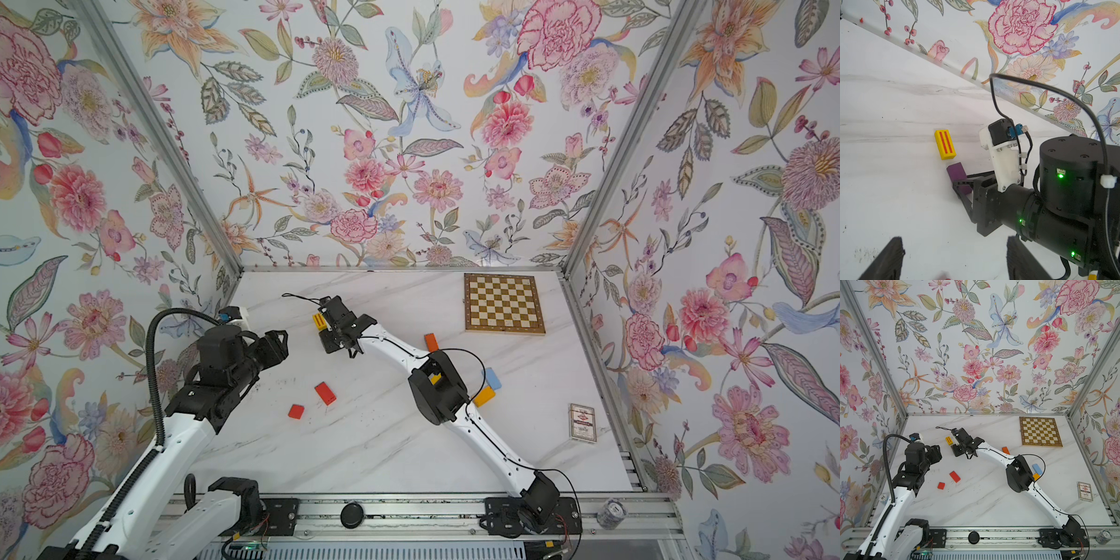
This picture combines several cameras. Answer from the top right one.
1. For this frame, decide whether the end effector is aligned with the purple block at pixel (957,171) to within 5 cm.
no
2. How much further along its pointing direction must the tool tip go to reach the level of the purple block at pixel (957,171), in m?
0.220 m
